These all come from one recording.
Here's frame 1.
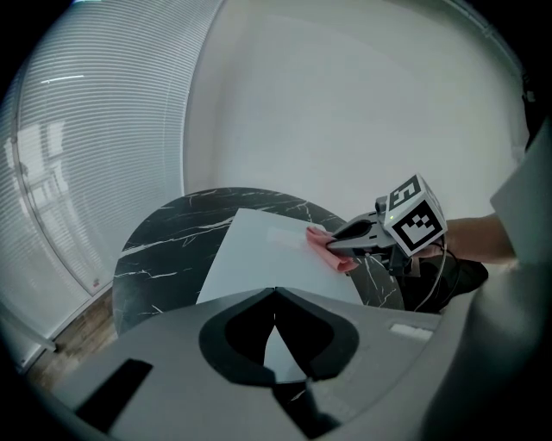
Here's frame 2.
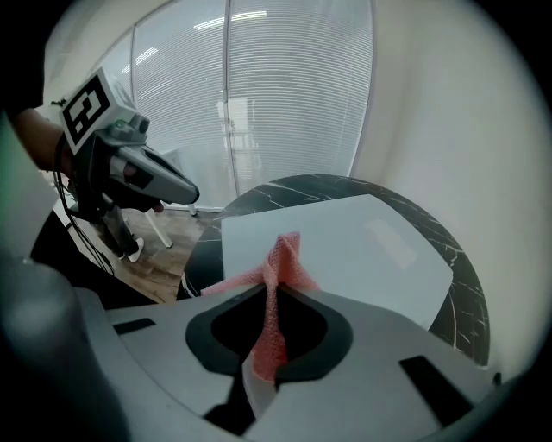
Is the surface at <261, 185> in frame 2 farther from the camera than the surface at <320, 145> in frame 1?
Nope
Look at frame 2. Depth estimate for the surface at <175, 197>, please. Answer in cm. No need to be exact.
13 centimetres
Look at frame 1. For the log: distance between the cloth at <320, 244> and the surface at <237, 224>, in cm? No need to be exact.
18 centimetres
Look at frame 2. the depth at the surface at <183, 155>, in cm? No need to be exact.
105 centimetres
